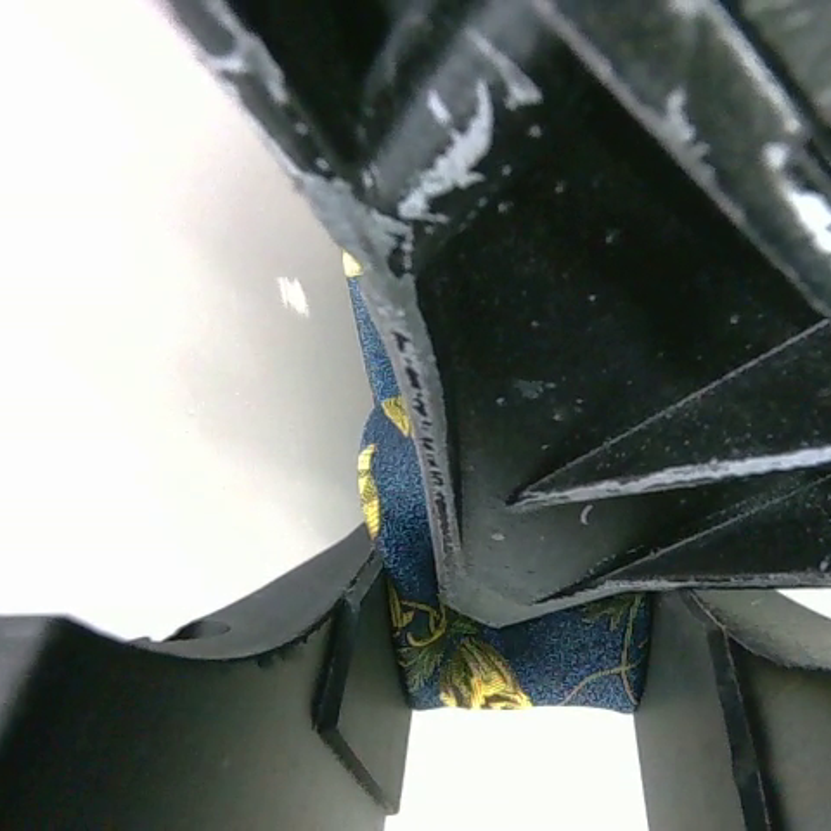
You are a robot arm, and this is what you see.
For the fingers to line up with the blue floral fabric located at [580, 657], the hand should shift 10 mm to the right.
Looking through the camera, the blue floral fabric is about 112 mm away.
